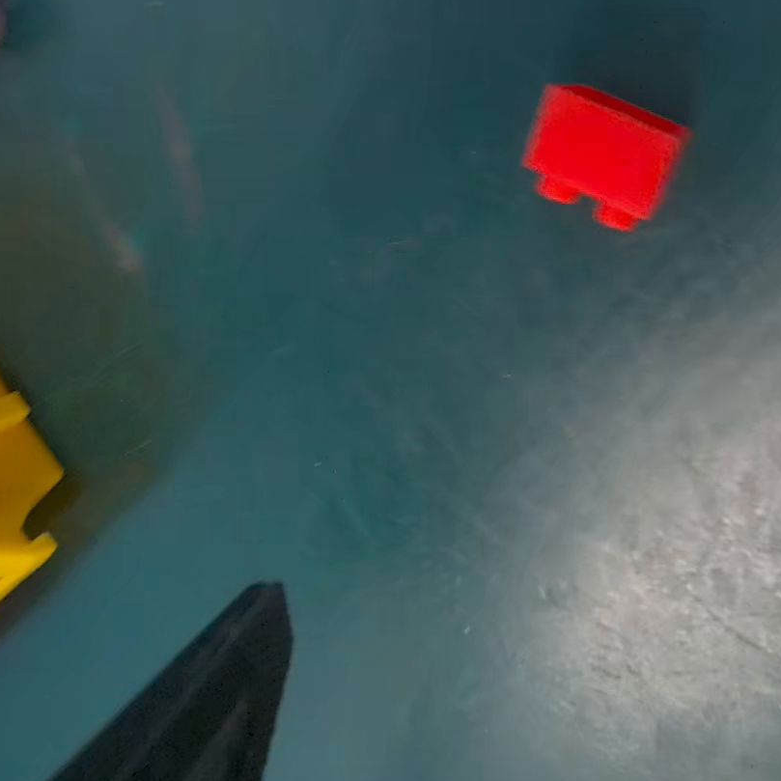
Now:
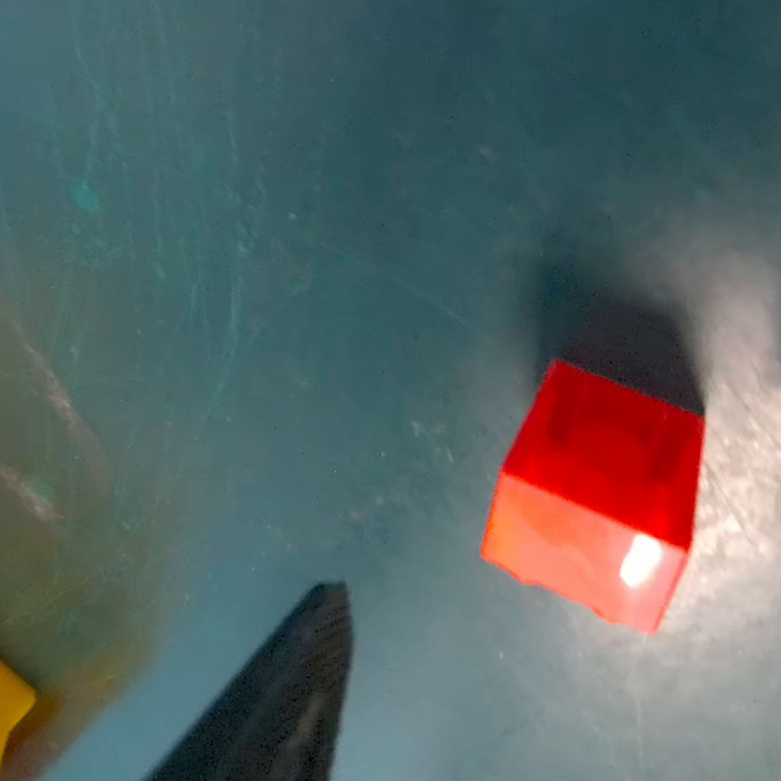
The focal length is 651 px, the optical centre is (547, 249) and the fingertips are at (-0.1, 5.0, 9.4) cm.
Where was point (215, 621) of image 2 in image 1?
[262, 370]
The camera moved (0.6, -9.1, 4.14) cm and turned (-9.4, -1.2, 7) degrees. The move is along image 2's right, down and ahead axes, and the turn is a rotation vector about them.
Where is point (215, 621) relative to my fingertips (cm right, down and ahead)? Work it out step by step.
In image 1: (262, 370)
Lens distortion: small
Corrected for the turn = (262, 370) rotated by (9.4, 1.2, -7) degrees = (294, 293)
Parallax in y = 293 − 621 = -328 px
Pixels from centre = 293 − 249 = 44 px
Depth = (focal length × move down − pixels from centre × move ahead) / parallax = (651 × (-9.1) − 44 × 4.14) / (-328) = (-5924.1 − 182.16) / (-328) = -6106.26 / (-328) = 18.6 cm
Right of the camera ≈ -9.5 cm
Down from the camera ≈ 10.0 cm
From the fingertips = (right, down, depth) − fingertips = (-9.5, 10.0, 18.6) − (-0.1, 5.0, 9.4) = (-9.4, 5.0, 9.2) cm
Between the fingers? no
